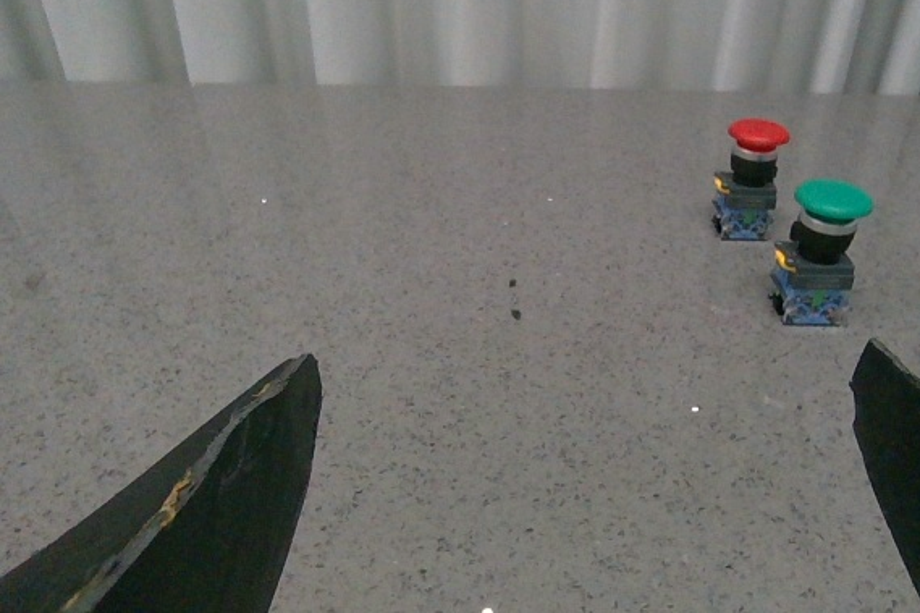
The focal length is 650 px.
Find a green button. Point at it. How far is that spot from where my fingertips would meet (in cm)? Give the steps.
Where the fingertips would meet: pixel (573, 370), depth ≈ 10.2 cm
Green button: pixel (835, 201), depth ≈ 32.5 cm
Ahead = object depth − fingertip depth = 32.5 − 10.2 = 22.3 cm
Right of the fingertips ≈ 15.2 cm
Down from the fingertips ≈ -3.8 cm
Total distance = √(ahead² + right² + down²) = √(22.3² + 15.2² + (-3.8)²) = 27.3 cm
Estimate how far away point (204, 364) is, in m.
0.33
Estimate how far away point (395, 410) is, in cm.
29.8
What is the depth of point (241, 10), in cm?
72.0
